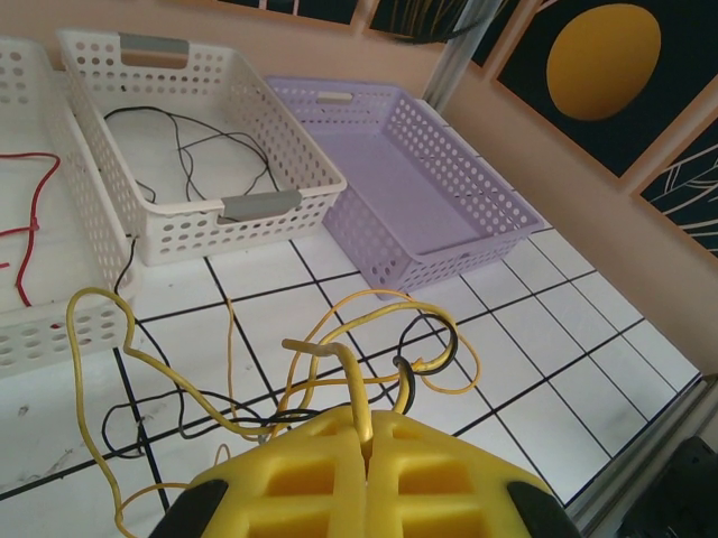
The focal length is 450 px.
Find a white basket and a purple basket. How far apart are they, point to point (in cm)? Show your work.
White basket: at (218, 90), depth: about 60.4 cm
Purple basket: at (422, 215), depth: about 63.0 cm
Offset across the image: about 32.9 cm
Depth offset = 63.0 - 60.4 = 2.6 cm
Distance = sqrt(offset across the image^2 + depth offset^2) = sqrt(32.9^2 + 2.6^2) = 33.0 cm
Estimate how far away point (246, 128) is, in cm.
59.1
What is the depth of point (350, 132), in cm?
71.1
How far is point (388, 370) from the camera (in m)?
0.43
